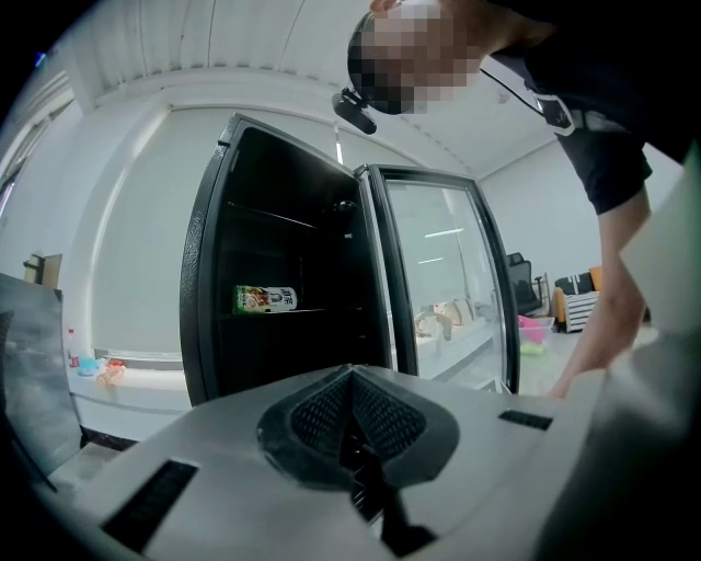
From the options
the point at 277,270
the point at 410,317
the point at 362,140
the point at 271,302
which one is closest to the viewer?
the point at 410,317

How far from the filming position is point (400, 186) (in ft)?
1.580

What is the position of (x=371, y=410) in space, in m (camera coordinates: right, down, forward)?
(0.013, 0.076, 0.082)

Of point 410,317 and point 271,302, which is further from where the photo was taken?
point 271,302

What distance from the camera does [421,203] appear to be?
0.491 meters

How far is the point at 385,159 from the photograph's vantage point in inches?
77.87

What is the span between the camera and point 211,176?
7.21 inches

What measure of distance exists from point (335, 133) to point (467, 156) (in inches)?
119.85

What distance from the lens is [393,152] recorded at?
2.157 meters

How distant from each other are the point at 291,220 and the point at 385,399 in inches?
23.75

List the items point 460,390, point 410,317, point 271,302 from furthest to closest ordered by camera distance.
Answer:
point 271,302 → point 410,317 → point 460,390

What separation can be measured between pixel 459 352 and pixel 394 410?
54.7 cm

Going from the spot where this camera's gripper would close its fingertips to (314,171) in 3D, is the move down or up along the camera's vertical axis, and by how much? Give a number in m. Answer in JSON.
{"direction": "up", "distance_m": 0.361}

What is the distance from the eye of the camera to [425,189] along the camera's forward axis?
50.1 centimetres

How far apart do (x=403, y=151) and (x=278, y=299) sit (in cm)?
297.4

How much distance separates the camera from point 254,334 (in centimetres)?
45.5

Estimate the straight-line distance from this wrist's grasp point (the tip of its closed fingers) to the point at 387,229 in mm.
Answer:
381

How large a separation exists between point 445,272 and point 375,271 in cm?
24.4

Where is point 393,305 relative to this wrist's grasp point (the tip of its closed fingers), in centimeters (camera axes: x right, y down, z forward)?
(10.4, 0.8, 29.5)

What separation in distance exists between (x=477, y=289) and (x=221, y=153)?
2.530ft

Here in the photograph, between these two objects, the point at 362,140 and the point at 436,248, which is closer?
the point at 436,248

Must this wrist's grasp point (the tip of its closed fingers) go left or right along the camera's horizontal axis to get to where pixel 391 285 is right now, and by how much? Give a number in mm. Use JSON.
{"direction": "right", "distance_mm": 99}

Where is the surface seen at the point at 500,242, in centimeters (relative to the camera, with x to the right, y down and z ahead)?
(55.6, -14.1, 47.7)

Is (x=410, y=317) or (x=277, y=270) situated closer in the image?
(x=410, y=317)

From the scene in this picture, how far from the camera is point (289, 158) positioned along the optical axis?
354 mm

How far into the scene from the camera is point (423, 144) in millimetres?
2291

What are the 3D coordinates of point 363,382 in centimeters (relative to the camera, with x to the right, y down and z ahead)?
(0.9, 6.4, 9.3)
